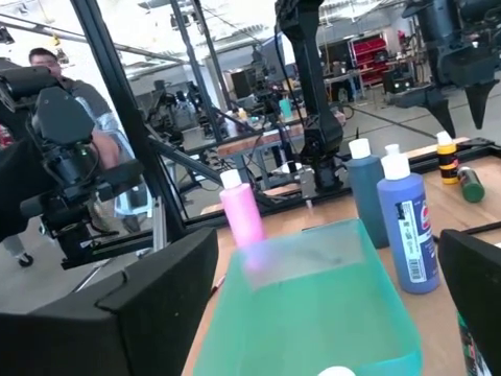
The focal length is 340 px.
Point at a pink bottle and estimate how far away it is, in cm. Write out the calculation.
Position in the image: (241, 207)
Endpoints: (224, 212), (255, 202)
Span in the image = √((255 − 224)² + (212 − 202)²) = 33 px
True span ≈ 5.0 cm
Distance from the camera = focal length × true span ÷ span in the image = 340 × 5.0 ÷ 33 = 51.5 cm
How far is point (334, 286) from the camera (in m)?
0.450
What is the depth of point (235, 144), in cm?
200.5
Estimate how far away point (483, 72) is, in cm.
45.9
